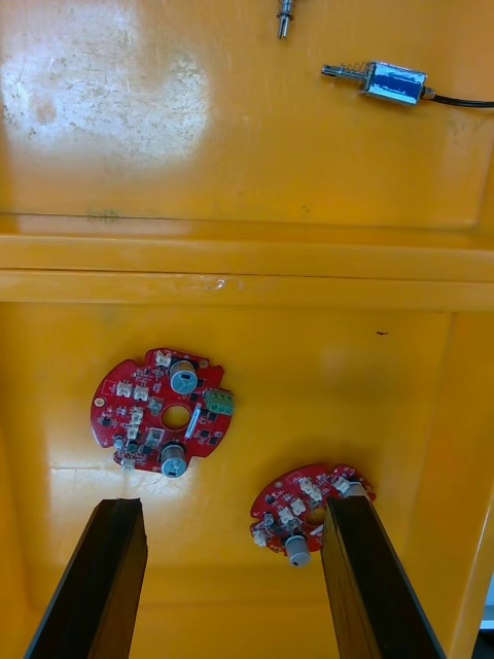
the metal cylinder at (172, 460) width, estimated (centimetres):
1.5
